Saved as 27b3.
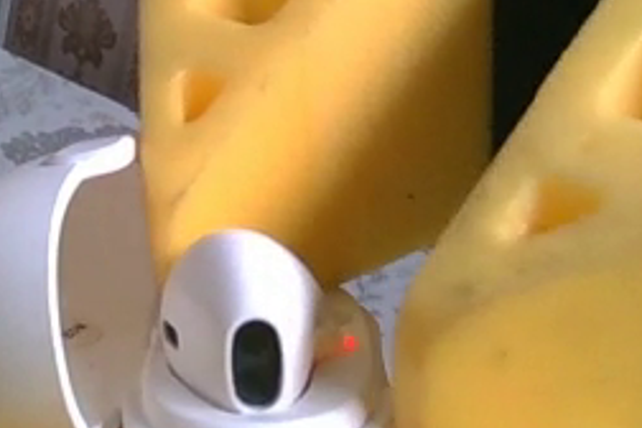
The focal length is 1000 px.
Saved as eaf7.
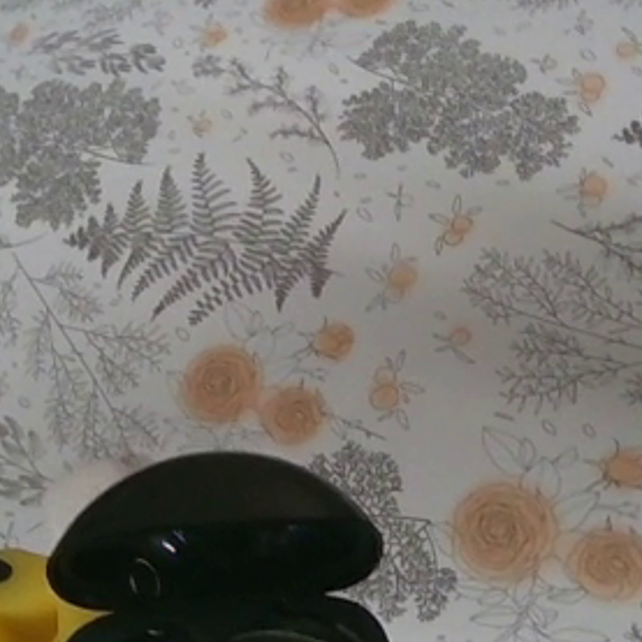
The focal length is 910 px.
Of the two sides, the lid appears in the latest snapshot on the left.
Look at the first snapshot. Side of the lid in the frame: left.
